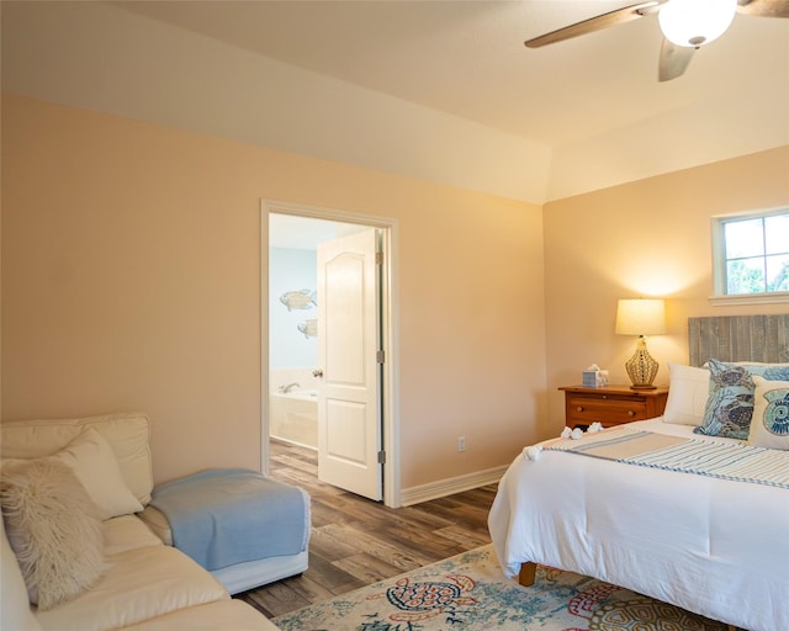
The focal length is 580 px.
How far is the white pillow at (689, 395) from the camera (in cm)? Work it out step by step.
Edges: (690, 366), (683, 425)
Real span ≈ 37.0 cm
Span in pixels = √((690 - 683)² + (425 - 366)²) = 59 px
Distance from the camera = focal length × real span / span in pixels = 580 × 37.0 / 59 = 363.7 cm
